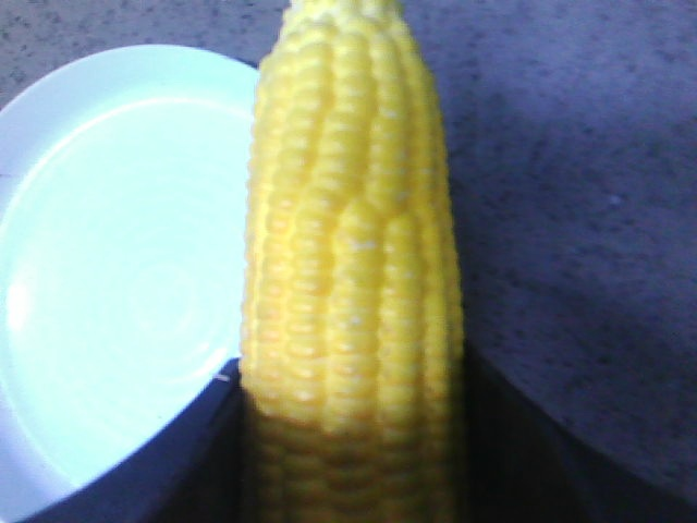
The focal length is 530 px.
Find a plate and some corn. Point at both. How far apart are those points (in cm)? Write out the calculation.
Plate: at (110, 263), depth ~ 21.2 cm
Corn: at (349, 274), depth ~ 9.7 cm
Offset in the image plane ~ 9.3 cm
Depth offset = 21.2 - 9.7 = 11.5 cm
Straight-line distance = sqrt(offset in the image plane**2 + depth offset**2) = sqrt(9.3**2 + 11.5**2) = 14.8 cm
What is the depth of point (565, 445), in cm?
7.9
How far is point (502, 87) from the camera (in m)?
0.187
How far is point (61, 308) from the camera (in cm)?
21.4
